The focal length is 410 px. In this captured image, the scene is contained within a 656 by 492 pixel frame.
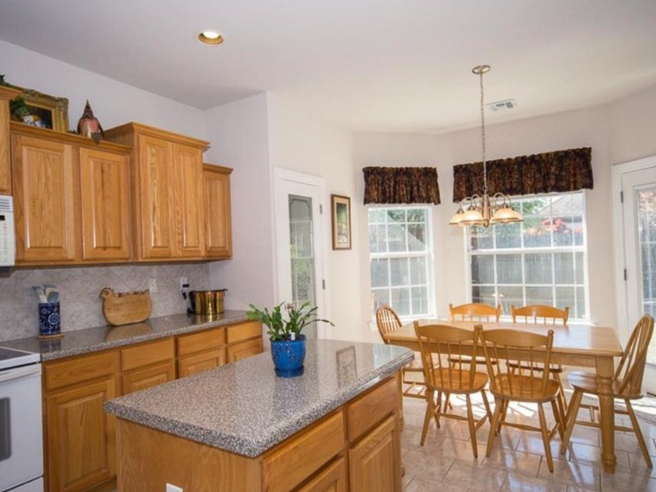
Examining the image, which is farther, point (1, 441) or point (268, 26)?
point (268, 26)

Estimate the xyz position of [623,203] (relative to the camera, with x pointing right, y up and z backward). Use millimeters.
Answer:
(2833, 406, -4039)

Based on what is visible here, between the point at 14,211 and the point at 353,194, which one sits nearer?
the point at 14,211

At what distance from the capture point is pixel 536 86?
365cm

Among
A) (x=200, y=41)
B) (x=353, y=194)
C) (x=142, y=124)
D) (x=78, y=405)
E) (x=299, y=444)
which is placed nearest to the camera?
(x=299, y=444)

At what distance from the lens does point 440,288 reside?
501 cm

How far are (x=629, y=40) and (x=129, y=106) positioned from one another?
12.1 feet

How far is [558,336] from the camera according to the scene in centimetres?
297

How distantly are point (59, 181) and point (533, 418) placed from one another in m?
3.84

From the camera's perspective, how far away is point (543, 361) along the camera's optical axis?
280 centimetres

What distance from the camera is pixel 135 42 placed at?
262 cm

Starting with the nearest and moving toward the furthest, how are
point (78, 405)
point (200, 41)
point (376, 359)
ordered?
point (376, 359)
point (78, 405)
point (200, 41)

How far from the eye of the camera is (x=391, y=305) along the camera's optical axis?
4.92m

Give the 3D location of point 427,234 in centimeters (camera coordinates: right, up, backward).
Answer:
(120, 14, -504)

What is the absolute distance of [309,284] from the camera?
396 cm

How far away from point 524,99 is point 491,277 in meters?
1.93

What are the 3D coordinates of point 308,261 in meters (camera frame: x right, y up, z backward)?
(-0.19, -0.15, -3.97)

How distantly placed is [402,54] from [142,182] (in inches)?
80.7

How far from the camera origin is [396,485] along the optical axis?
1911mm

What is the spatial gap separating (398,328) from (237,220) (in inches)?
68.0

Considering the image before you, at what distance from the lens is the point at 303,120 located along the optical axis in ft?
13.0

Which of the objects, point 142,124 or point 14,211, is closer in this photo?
point 14,211

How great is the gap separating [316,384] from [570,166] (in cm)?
393
